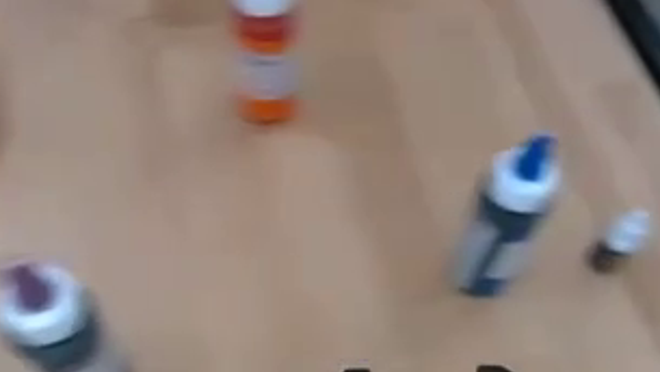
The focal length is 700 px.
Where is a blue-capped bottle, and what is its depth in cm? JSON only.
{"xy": [520, 180], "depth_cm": 31.6}
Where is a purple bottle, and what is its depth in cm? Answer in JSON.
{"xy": [44, 306], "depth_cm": 25.6}
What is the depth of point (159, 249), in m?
0.384
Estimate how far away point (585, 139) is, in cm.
46.0
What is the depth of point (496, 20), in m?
0.508
